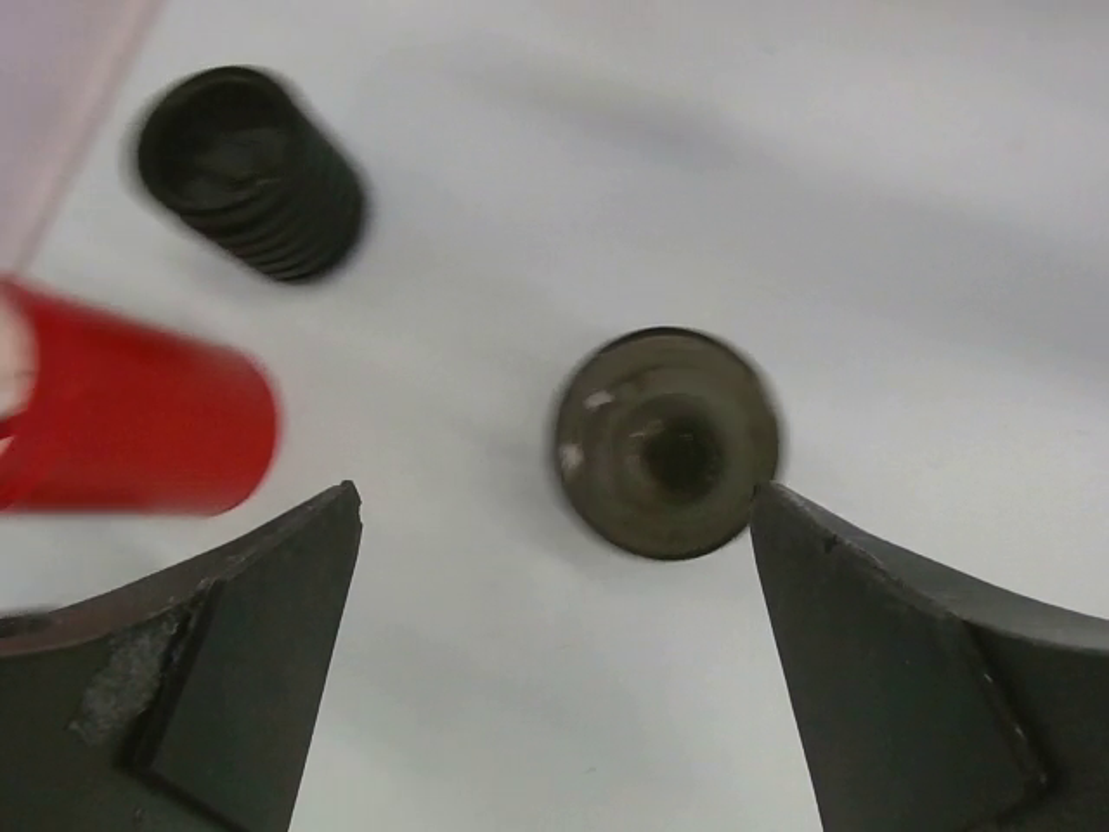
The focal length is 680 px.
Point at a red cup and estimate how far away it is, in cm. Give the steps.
Location: (141, 416)
Endpoints: (135, 511), (139, 323)
Span in the image = sqrt((139 - 135)^2 + (511 - 323)^2) = 188 px
Actual span ≈ 9.2 cm
Depth = focal length * actual span / span in the image = 680 * 9.2 / 188 = 33.3 cm
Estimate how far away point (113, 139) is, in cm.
45.8
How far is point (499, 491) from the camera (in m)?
0.363
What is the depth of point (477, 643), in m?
0.355
